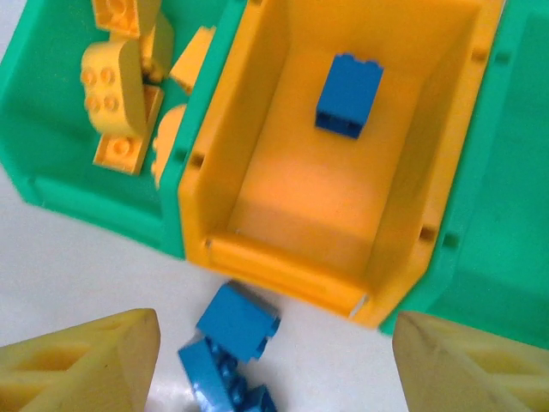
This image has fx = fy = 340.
<question>Which word, right or left, makes 'the blue lego at (353, 81) is not to the ___ of the gripper' false from the camera's view?
(A) right
(B) left</question>
<answer>A</answer>
<question>If the camera panned left, would the yellow brick at (111, 68)'s distance from the centre of the view grow?
(A) no
(B) yes</question>
<answer>A</answer>
<question>To make the blue lego at (353, 81) bump the yellow lego at (185, 70) by a sideways shove, should the shove go leftward or rightward, as the camera sees it?
(A) leftward
(B) rightward</question>
<answer>A</answer>
<question>Judging by the camera image, is 'the gripper is not to the left of the yellow lego at (185, 70)' true or false?
(A) false
(B) true</question>
<answer>B</answer>
